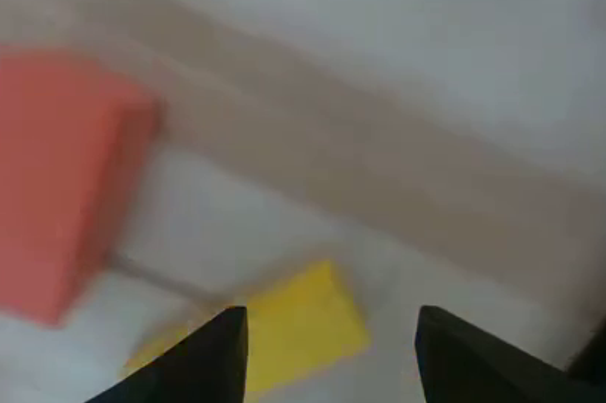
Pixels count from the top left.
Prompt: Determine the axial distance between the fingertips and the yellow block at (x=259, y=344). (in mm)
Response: 35 mm

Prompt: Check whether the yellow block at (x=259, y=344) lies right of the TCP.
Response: No

